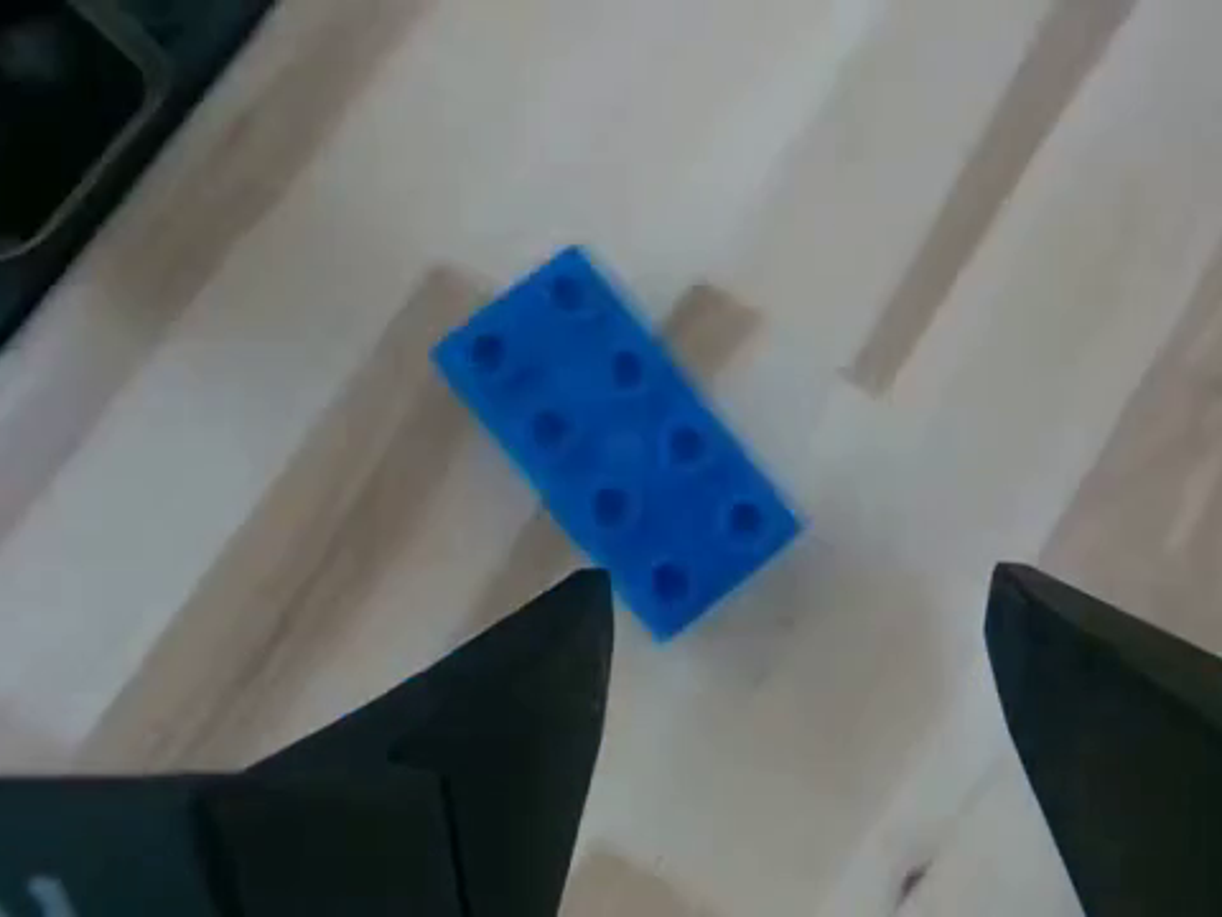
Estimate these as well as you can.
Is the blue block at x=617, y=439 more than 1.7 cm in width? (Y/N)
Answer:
Y
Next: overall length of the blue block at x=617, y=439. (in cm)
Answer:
6.0 cm
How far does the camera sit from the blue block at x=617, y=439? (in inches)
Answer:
5.2 in
